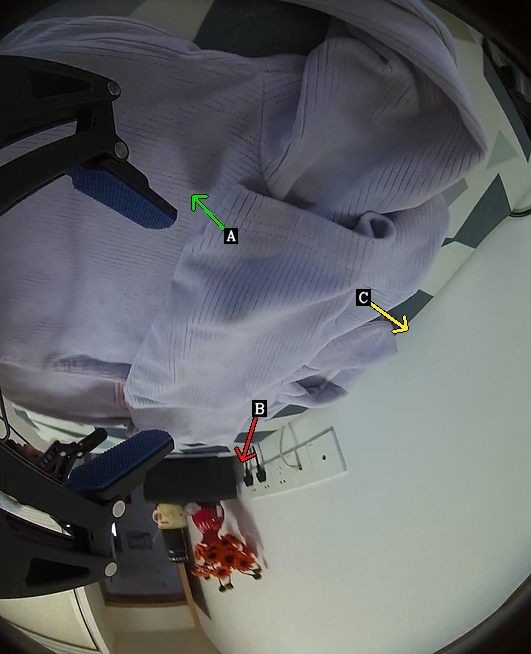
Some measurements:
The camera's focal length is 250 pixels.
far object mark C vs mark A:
Mark C
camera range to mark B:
26.1 inches
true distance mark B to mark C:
22.7 inches
